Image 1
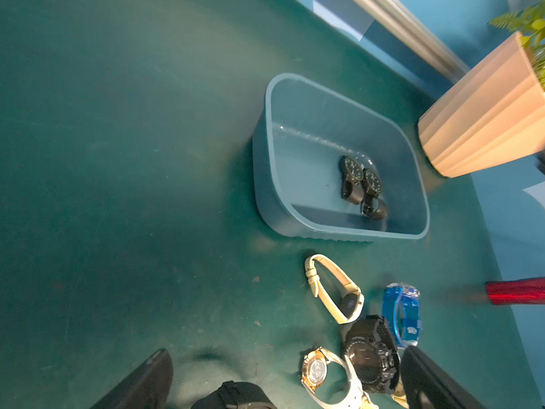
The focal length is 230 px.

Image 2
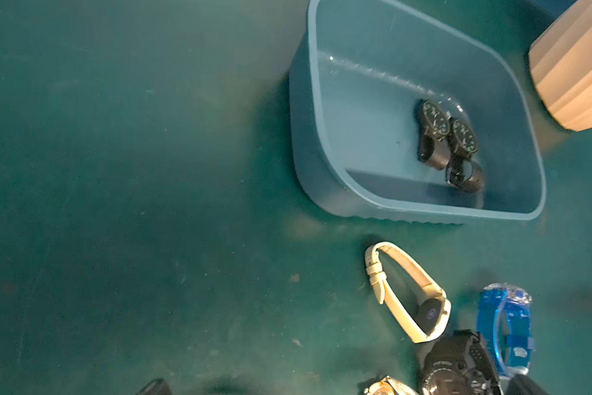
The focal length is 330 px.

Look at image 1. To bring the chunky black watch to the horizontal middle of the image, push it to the left.
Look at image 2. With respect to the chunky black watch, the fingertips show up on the left side of the frame.
